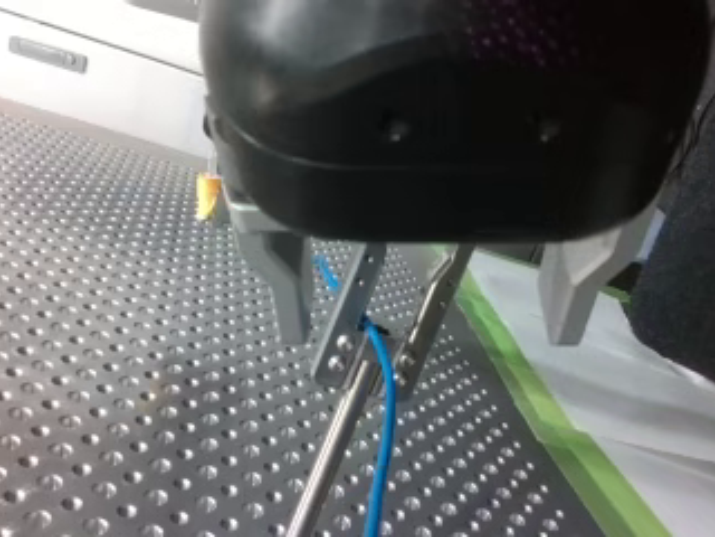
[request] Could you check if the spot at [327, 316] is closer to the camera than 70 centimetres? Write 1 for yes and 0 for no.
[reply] 1
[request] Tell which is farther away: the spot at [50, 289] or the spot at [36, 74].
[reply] the spot at [36, 74]
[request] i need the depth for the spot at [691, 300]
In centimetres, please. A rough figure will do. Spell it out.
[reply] seventy-nine centimetres
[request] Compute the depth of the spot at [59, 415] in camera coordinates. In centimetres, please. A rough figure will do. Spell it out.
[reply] thirty centimetres
